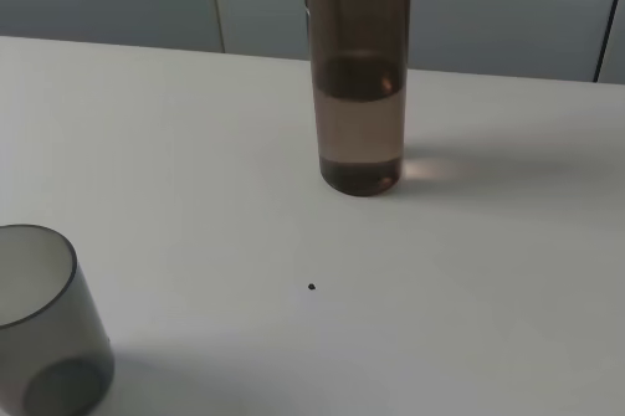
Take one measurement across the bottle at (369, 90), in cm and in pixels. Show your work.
Real size ≈ 6.1 cm
Edge pixels: (313, 90), (404, 90)
Apparent size = 404 - 313 = 91 px
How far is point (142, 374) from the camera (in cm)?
42.1
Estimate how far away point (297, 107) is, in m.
0.623
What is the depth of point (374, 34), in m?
0.465
